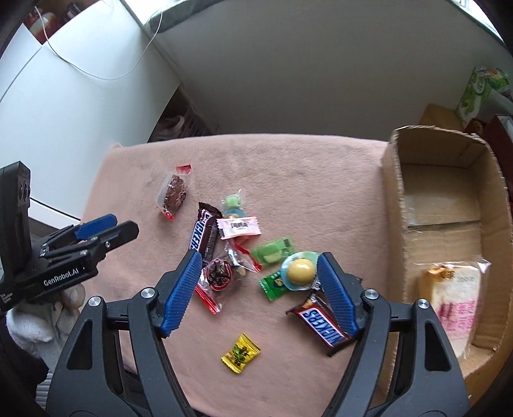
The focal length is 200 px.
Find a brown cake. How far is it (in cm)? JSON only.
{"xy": [173, 192], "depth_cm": 24.2}
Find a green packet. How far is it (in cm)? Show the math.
Pixel: (273, 252)
Edges: (254, 258), (293, 246)
Size in pixels = √((293 - 254)² + (258 - 246)²) = 41 px
True size ≈ 4.4 cm
Depth = focal length · true size / size in pixels = 200 · 4.4 / 41 = 21.5 cm
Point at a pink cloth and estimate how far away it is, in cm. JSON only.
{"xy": [305, 179], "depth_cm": 22.5}
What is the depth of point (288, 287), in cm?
18.0
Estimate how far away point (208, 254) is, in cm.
21.8
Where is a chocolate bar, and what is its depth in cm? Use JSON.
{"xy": [320, 320], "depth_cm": 15.3}
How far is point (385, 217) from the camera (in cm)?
18.2
